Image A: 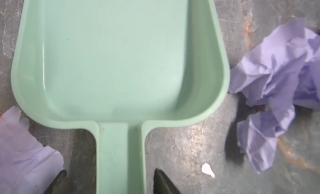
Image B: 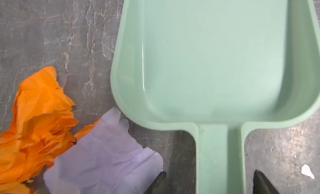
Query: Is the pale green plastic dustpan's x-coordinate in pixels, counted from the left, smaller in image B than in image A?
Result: no
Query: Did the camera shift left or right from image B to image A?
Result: right
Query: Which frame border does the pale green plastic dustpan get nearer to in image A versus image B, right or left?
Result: left
